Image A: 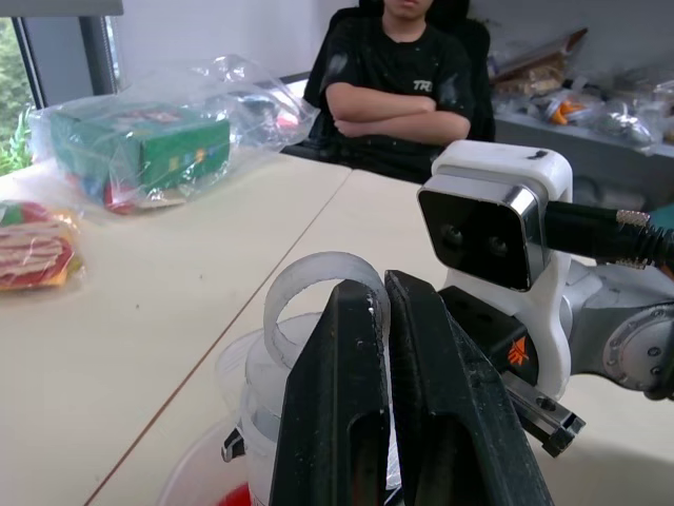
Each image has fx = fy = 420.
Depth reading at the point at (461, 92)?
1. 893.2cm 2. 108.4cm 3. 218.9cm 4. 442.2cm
2.
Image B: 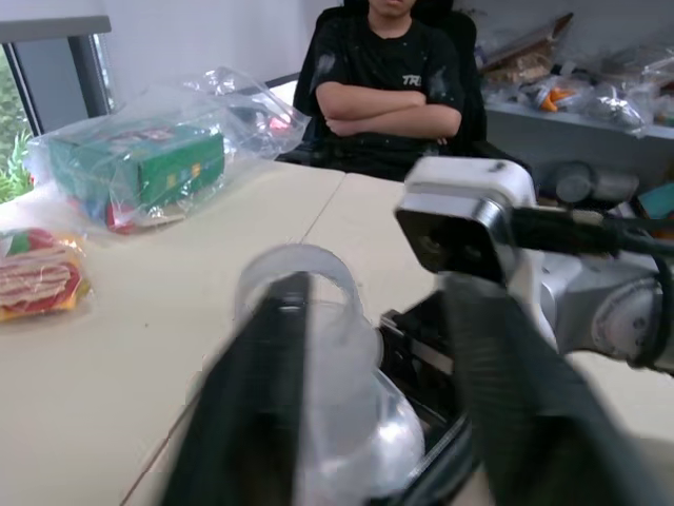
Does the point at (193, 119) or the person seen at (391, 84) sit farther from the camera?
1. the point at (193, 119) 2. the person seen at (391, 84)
2.
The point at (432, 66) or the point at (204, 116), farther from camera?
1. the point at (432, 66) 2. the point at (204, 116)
1.
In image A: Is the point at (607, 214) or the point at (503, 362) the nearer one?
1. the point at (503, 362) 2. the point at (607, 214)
2.
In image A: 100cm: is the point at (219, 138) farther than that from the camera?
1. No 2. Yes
1.
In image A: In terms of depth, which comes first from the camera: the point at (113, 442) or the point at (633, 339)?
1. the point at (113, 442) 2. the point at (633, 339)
2.
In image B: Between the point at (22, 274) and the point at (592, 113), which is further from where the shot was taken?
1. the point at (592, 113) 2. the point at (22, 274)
1.
